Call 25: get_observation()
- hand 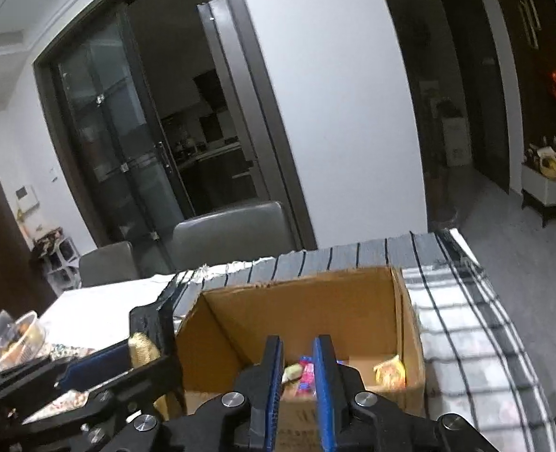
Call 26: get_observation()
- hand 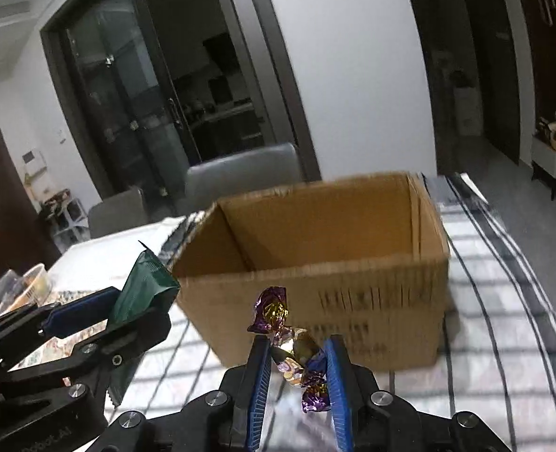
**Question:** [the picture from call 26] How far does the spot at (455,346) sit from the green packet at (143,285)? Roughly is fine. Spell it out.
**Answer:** Thirty centimetres.

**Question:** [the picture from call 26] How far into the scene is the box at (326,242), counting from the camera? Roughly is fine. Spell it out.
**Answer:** Thirty-five centimetres.

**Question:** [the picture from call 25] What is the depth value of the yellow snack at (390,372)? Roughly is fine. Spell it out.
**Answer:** Twenty-seven centimetres.

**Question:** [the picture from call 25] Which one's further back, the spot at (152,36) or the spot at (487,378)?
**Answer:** The spot at (152,36).

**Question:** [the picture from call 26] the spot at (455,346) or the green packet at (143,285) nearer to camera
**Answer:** The green packet at (143,285).

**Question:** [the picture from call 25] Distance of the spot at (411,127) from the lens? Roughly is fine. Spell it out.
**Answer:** One hundred seventeen centimetres.

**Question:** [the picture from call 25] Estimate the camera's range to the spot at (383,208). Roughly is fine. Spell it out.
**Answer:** One hundred thirty-seven centimetres.

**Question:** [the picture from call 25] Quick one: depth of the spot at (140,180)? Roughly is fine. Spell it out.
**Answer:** One hundred seventy centimetres.

